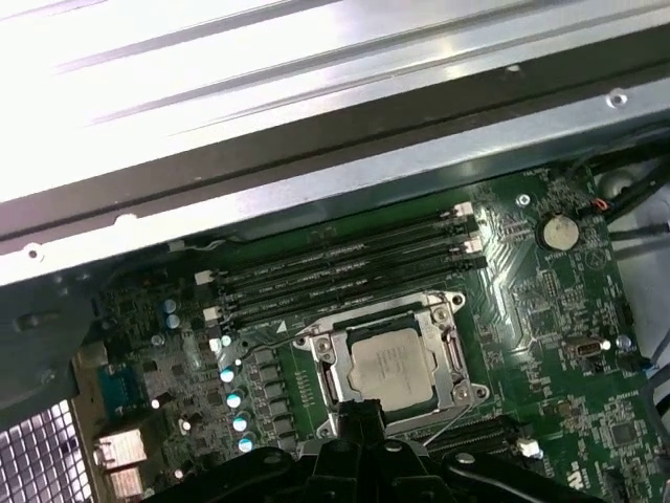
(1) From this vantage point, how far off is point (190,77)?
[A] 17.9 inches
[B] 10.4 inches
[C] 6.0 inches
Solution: B
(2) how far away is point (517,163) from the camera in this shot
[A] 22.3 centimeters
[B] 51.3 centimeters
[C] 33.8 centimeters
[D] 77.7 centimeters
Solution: A
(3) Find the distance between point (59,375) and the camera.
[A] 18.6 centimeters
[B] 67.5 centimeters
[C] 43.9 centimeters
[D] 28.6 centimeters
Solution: A
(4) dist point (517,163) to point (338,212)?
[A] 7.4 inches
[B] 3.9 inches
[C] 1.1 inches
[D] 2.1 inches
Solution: B
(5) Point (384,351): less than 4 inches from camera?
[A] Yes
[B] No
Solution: B
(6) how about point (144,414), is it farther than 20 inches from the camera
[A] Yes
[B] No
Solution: B
